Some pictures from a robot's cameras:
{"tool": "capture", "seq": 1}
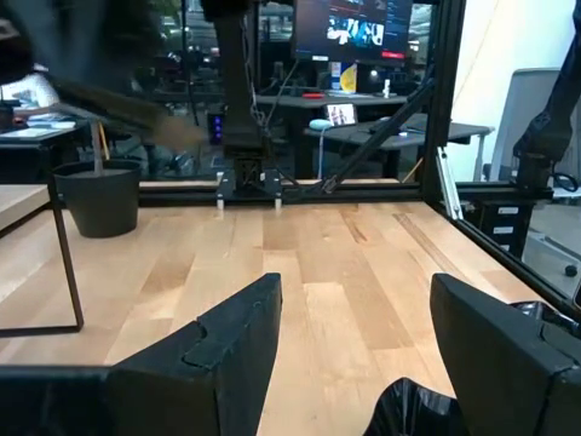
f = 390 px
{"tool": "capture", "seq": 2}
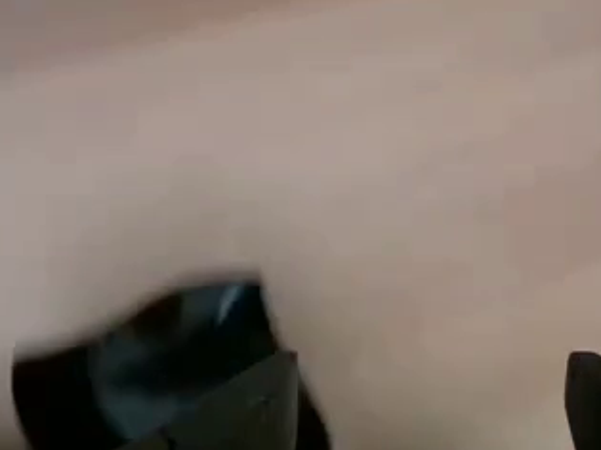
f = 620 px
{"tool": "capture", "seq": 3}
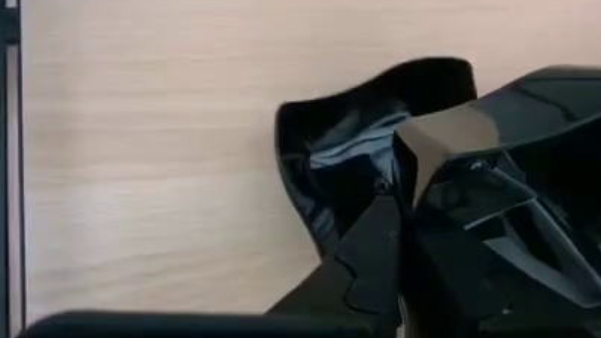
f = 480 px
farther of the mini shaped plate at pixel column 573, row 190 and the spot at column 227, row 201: The spot at column 227, row 201
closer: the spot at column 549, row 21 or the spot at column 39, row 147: The spot at column 39, row 147
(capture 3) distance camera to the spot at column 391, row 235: 8.4 centimeters
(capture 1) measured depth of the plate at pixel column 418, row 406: 25.6 centimeters
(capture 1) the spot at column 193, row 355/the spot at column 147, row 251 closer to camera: The spot at column 193, row 355
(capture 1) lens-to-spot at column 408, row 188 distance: 80.4 centimeters
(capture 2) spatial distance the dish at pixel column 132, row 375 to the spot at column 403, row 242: 12.0 centimeters
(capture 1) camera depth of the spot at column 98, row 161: 63.2 centimeters
